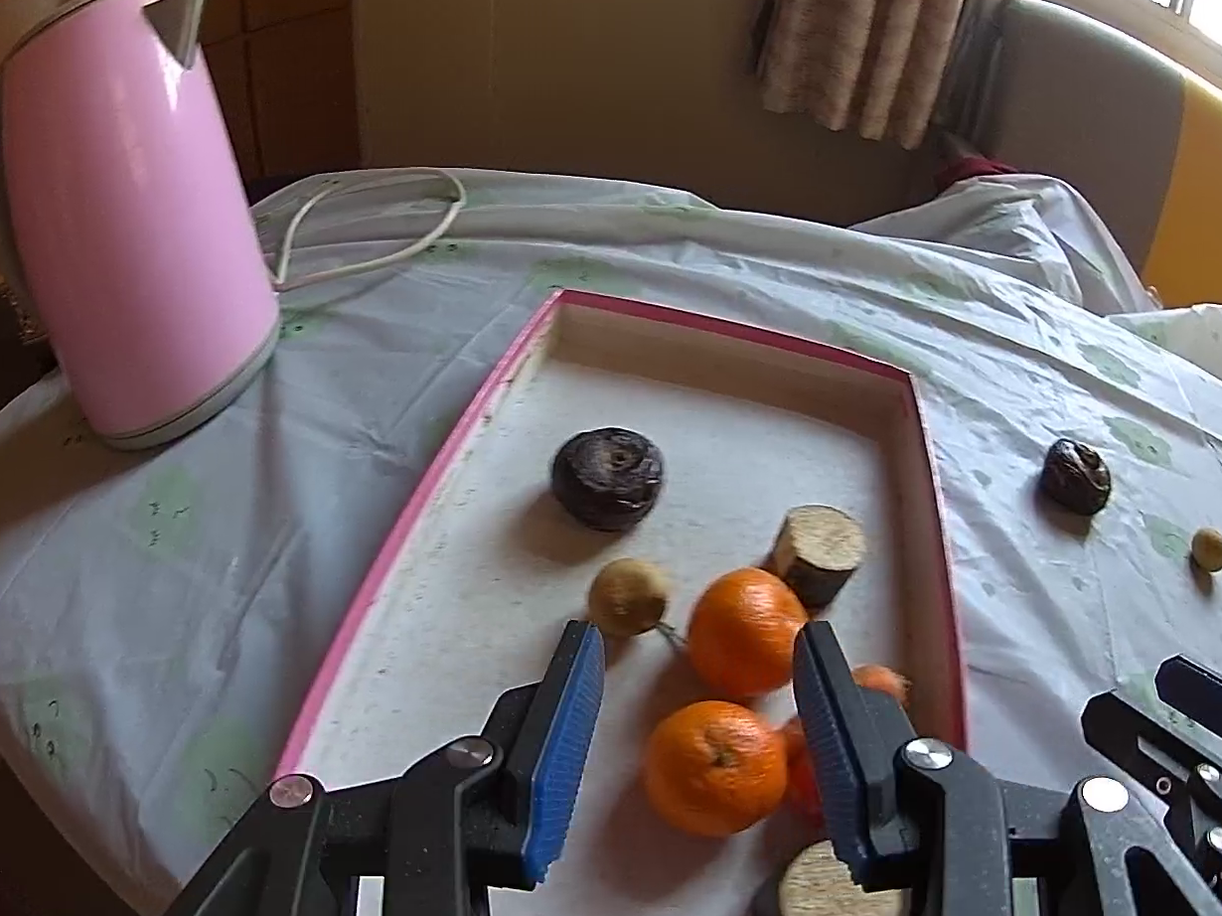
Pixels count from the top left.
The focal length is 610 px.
After mirroring the image top-to-bottom, which would appear higher, the orange fruit at pixel (712, 760) or the small tan fruit at pixel (1209, 549)? The orange fruit.
Should I advise someone starting from the small tan fruit at pixel (1209, 549) to search to the right in the image for the dark brown wrinkled round fruit at pixel (608, 473)? No.
If a robot cleared objects in order of distance from the camera, nearest first, would the orange fruit at pixel (712, 760) be cleared before the small tan fruit at pixel (1209, 549)? Yes.
Which of the dark brown wrinkled round fruit at pixel (608, 473) or the small tan fruit at pixel (1209, 549) could be slid right, as the camera sees it, without getting any closer to the other? The small tan fruit.
If the dark brown wrinkled round fruit at pixel (608, 473) were moved to exactly where the orange fruit at pixel (712, 760) is, would it look bigger in the photo? Yes.
